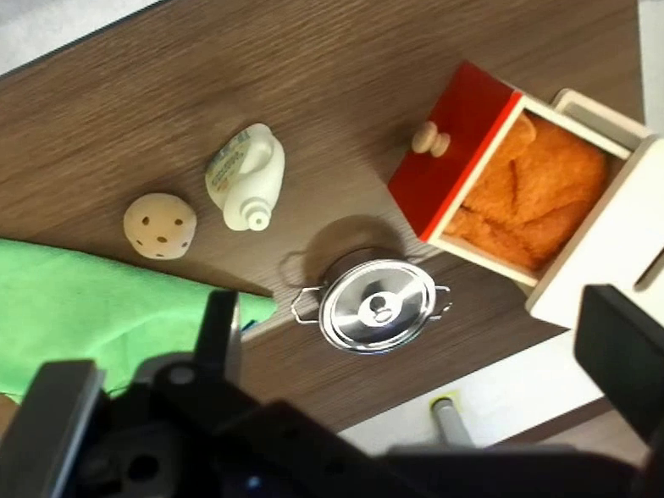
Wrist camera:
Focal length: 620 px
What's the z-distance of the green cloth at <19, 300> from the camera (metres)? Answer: 0.473 metres from the camera.
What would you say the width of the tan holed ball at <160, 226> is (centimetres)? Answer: roughly 5.2 centimetres
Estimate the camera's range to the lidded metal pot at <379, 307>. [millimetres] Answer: Depth: 521 millimetres.
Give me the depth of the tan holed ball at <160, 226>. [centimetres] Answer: About 44.0 centimetres from the camera.
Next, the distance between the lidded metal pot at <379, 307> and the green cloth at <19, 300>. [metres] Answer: 0.284 metres or so.
